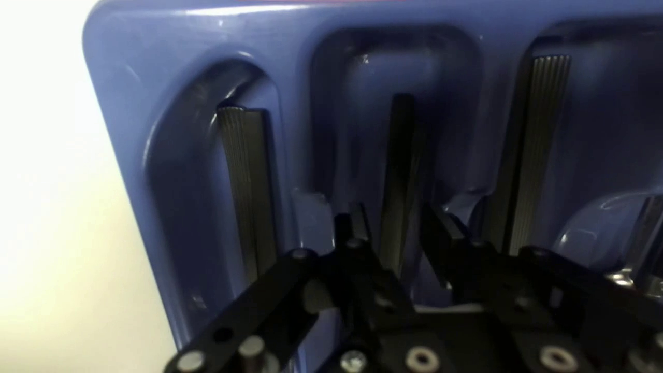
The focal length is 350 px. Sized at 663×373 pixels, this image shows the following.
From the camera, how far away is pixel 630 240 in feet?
0.626

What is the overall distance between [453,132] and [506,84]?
0.031m

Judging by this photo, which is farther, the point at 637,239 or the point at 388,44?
the point at 637,239

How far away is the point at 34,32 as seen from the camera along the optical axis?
16.7 centimetres

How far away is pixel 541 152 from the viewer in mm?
170

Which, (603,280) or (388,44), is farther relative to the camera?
(388,44)

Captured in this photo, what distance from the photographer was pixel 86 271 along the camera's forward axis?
0.228 m

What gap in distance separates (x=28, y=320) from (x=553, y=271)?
32.2cm

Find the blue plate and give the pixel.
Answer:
[207,30]

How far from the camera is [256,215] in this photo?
193 millimetres

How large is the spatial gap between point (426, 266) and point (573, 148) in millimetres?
94

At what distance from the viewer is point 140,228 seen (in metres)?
0.157

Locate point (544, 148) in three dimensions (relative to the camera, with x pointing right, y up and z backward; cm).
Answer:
(10.4, 1.8, -17.0)

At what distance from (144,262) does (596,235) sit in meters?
0.259

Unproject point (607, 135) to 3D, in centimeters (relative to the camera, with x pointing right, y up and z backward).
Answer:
(12.4, 2.2, -15.7)

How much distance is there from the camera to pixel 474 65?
0.130 meters

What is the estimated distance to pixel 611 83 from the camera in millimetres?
151

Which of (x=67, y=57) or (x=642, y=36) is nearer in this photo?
(x=642, y=36)
